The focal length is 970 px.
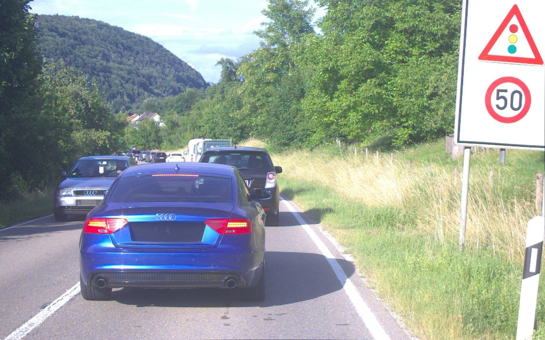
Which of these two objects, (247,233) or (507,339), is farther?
(247,233)

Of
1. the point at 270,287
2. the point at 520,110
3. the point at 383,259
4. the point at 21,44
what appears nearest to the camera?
the point at 270,287

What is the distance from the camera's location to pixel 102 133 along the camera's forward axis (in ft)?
147

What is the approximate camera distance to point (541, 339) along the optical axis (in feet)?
24.5

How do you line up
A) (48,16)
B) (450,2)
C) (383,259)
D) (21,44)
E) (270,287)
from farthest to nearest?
(450,2)
(48,16)
(21,44)
(383,259)
(270,287)

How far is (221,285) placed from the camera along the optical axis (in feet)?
28.9

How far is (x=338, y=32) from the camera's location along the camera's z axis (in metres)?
52.8

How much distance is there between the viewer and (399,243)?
48.8 ft

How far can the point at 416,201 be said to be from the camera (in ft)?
73.9

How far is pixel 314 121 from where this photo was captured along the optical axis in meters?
62.8

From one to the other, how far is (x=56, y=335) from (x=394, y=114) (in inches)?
1590

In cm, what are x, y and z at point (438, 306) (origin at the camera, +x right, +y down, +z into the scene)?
(156, 129, 899)

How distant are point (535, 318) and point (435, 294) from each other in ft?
6.16

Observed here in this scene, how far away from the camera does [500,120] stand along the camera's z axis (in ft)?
38.7

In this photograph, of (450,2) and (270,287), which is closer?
(270,287)

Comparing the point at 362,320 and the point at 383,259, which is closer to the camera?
the point at 362,320

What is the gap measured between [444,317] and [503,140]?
13.3ft

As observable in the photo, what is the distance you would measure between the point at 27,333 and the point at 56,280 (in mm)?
3163

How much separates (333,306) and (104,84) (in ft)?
137

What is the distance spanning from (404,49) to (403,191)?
79.2 ft

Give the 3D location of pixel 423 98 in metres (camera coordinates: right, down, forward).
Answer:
(7.34, -3.25, 46.82)

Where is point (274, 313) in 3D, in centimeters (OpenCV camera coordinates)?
(3, 138, 919)

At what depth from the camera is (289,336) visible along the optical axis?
26.5 feet
